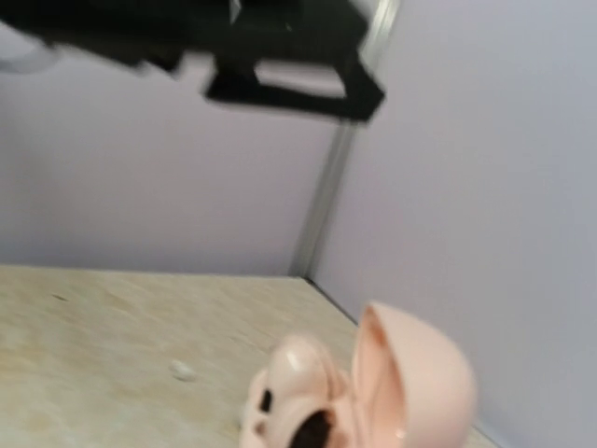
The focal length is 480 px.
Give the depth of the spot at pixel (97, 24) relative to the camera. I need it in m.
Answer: ~0.101 m
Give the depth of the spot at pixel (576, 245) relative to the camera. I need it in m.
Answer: ~0.567 m
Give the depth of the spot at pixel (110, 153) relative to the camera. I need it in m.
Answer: ~0.706 m
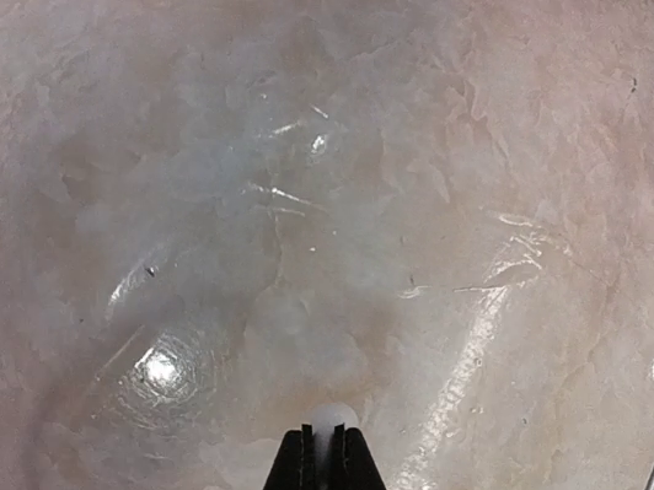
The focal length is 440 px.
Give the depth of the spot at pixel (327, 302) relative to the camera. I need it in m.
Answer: ~0.183 m
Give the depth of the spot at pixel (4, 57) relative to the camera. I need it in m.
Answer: ~0.186 m
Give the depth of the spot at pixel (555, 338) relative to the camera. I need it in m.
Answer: ~0.197 m
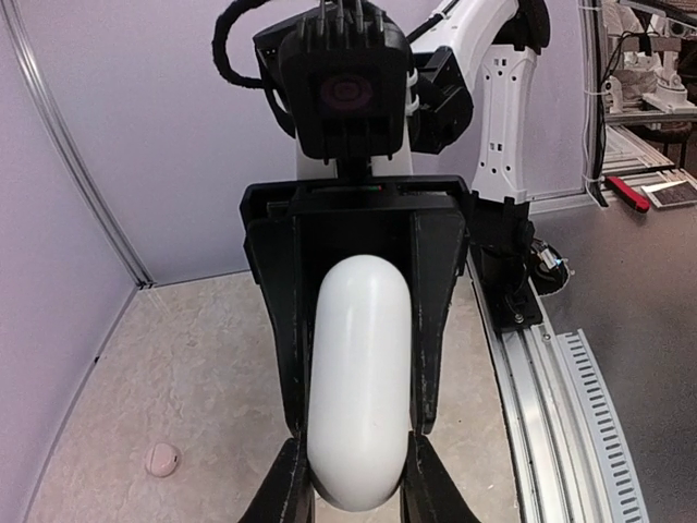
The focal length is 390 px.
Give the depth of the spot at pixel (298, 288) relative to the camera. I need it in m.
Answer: ~0.132 m
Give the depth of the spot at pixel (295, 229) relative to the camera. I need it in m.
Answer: ~0.143 m
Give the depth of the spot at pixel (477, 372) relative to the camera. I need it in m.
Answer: ~0.443 m
